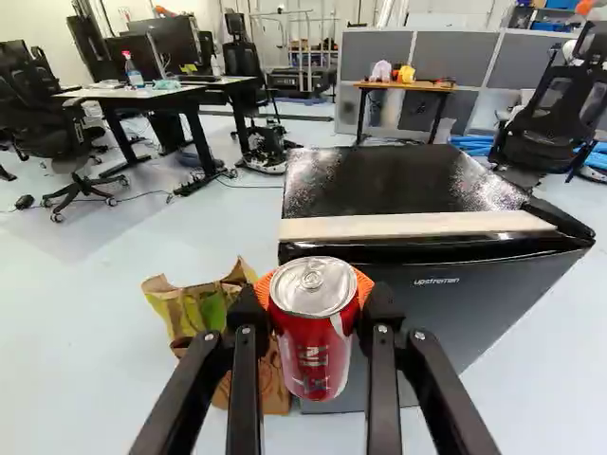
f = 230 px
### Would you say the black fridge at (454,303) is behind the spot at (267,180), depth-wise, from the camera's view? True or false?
False.

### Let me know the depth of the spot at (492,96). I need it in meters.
About 2.557 meters.

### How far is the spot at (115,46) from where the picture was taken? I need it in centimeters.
About 168.1 centimeters.

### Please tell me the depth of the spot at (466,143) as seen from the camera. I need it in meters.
About 2.743 meters.

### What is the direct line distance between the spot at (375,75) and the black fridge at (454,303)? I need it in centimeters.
About 290.8 centimeters.

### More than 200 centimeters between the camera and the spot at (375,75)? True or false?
True.

